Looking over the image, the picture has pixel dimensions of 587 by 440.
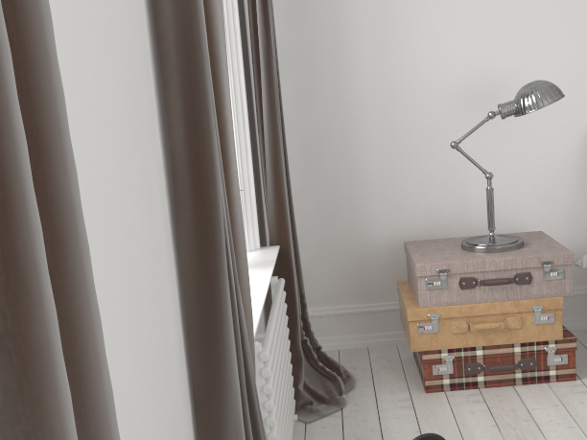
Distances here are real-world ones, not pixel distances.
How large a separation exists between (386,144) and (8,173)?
3694mm

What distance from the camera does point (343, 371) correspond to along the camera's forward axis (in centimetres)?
369

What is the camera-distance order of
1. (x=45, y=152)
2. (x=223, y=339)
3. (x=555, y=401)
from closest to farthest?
(x=45, y=152)
(x=223, y=339)
(x=555, y=401)

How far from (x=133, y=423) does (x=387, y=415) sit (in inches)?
85.9

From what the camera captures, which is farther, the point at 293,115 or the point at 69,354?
the point at 293,115

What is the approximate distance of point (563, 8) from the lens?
3.92m

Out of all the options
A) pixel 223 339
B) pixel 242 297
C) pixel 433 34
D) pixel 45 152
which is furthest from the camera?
pixel 433 34

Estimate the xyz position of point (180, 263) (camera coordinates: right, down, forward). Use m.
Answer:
(-0.23, 0.09, 1.75)

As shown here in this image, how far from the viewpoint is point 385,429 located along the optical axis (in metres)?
3.19

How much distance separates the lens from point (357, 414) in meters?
3.37

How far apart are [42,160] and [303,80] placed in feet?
11.8

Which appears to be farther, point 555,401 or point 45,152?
point 555,401

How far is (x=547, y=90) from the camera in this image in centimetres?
342

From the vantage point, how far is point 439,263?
3413mm

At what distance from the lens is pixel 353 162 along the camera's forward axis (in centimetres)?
408

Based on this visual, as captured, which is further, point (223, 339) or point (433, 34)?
point (433, 34)

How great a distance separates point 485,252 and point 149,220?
2.29m

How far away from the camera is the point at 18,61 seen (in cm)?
47

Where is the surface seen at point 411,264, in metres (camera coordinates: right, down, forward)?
(0.50, 0.19, 3.58)

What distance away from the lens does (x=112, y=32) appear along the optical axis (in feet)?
4.38

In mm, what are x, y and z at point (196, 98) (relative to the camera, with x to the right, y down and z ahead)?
(-185, -234, 1652)

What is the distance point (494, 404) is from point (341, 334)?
105cm

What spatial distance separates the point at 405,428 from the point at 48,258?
2854mm
